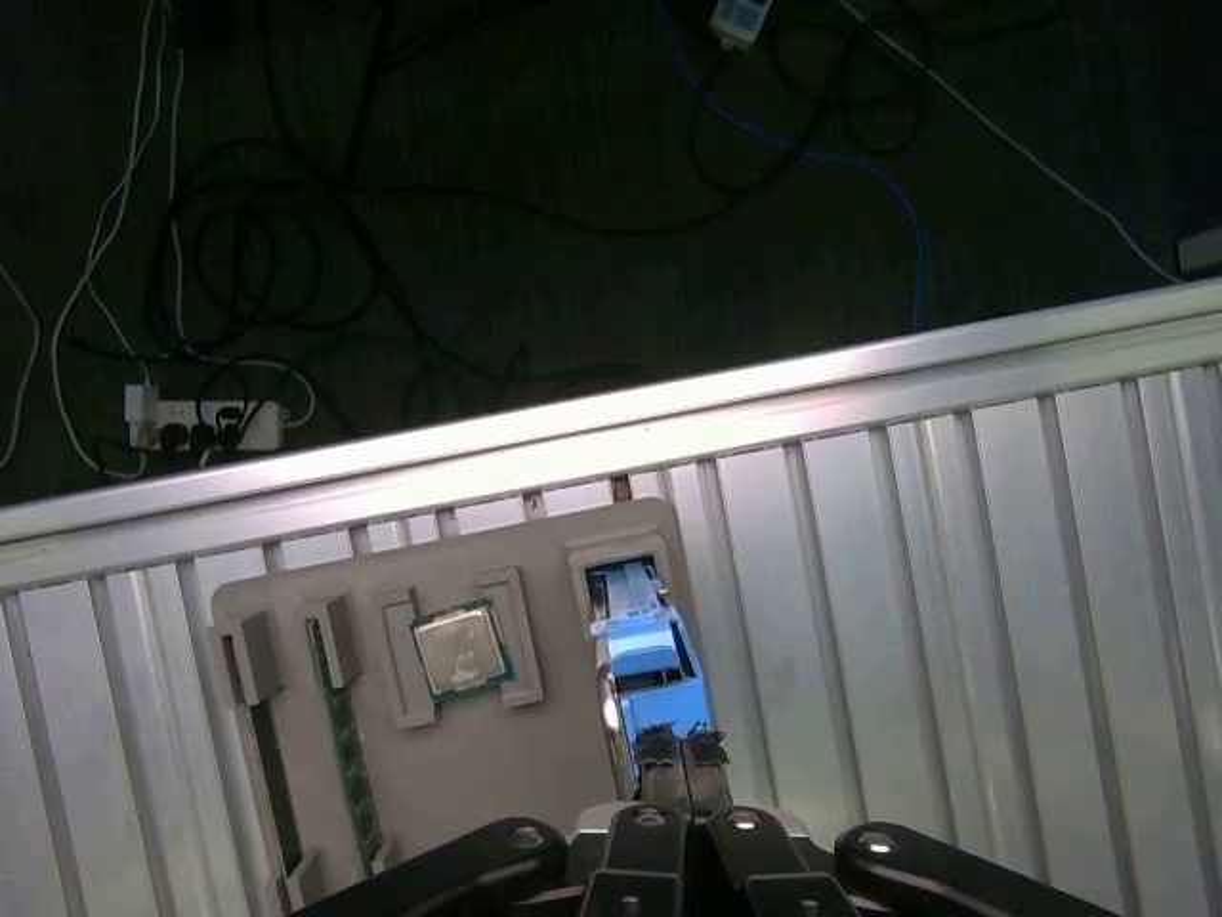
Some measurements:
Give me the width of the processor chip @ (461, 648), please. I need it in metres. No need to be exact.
0.03m.
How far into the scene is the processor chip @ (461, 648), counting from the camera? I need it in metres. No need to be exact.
0.32m.
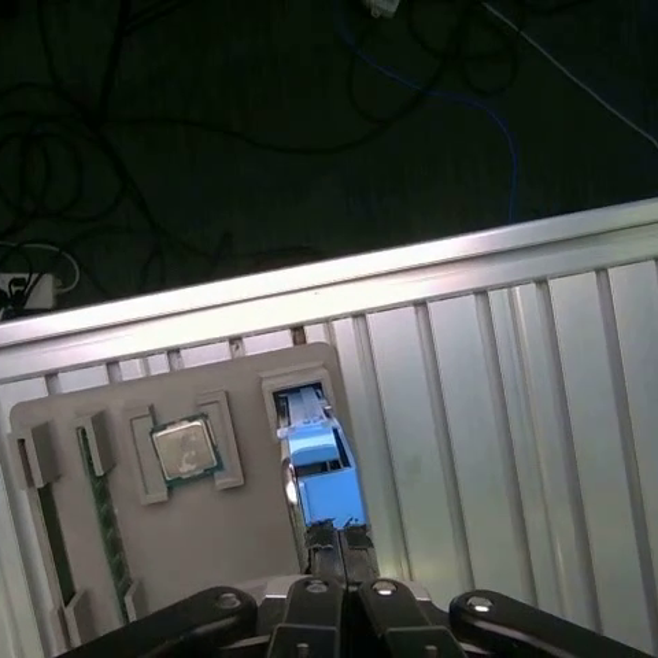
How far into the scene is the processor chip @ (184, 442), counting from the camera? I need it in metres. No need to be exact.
0.33m.
